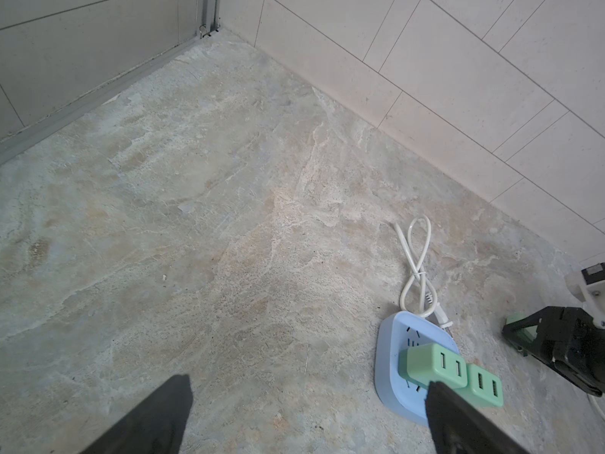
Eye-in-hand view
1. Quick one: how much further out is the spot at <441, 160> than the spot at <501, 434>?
The gap is 532 mm.
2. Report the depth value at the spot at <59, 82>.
The camera is 334 mm from the spot at <59, 82>.
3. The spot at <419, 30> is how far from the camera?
Looks like 461 mm.
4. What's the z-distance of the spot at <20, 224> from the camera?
Depth: 221 mm.
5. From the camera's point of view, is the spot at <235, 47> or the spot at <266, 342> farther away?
The spot at <235, 47> is further.
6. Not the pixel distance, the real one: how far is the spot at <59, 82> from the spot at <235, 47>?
Roughly 278 mm.
